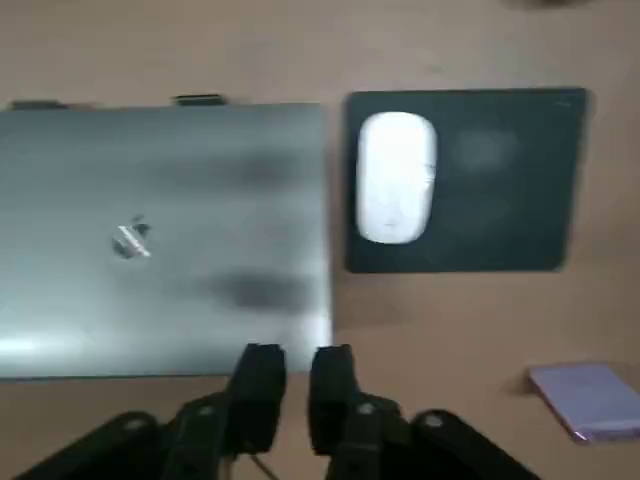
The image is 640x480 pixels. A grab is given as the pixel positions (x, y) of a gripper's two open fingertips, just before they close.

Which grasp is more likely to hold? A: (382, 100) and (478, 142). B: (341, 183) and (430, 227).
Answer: B

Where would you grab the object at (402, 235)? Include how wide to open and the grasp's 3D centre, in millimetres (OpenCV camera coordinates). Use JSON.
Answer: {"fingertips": [[344, 179], [435, 179]], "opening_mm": 79, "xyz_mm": [59, -57, 340]}

